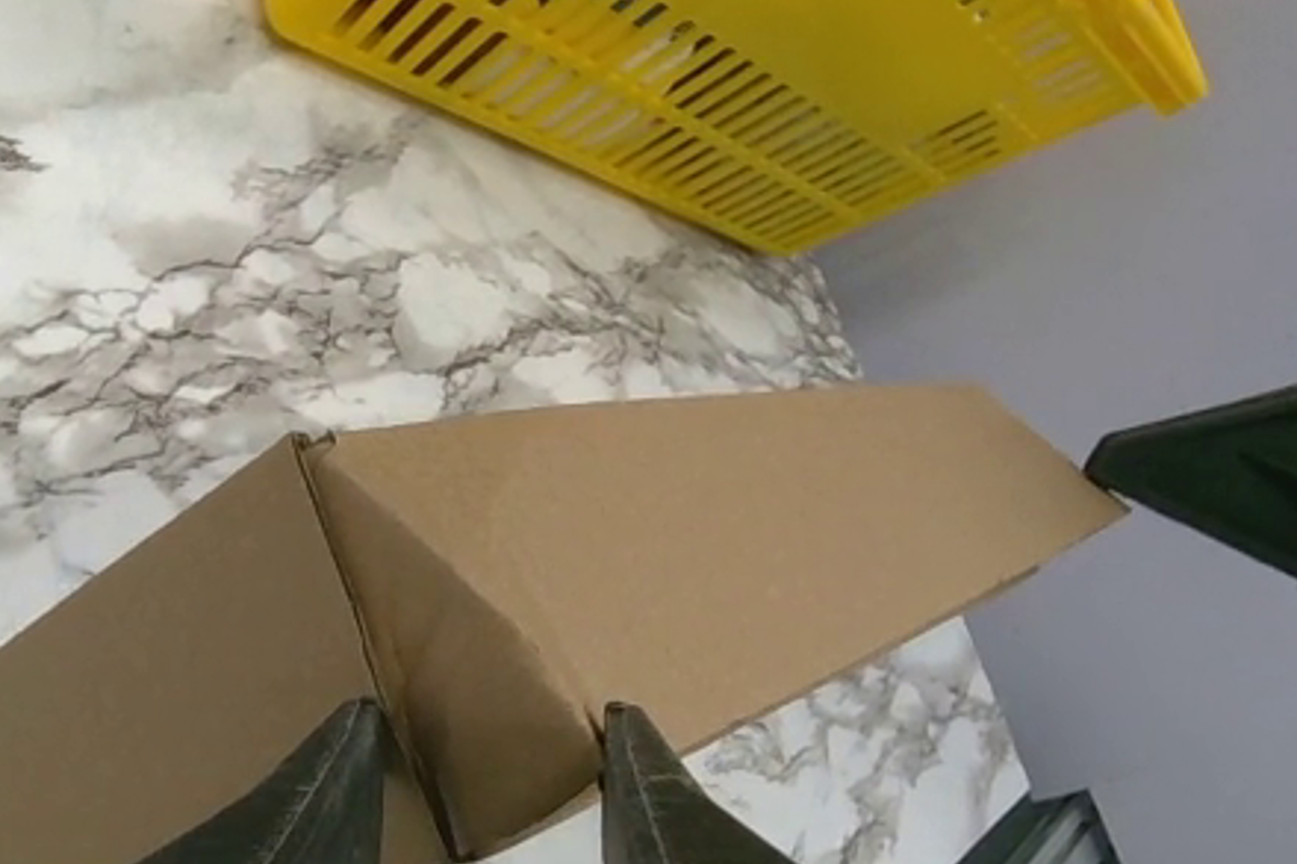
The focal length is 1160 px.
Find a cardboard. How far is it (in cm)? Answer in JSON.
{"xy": [685, 558], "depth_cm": 18.4}
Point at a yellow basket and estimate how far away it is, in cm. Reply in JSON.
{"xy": [776, 51], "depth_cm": 49.7}
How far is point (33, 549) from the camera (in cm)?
31.3
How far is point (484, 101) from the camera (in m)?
0.50
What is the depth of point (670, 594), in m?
0.17
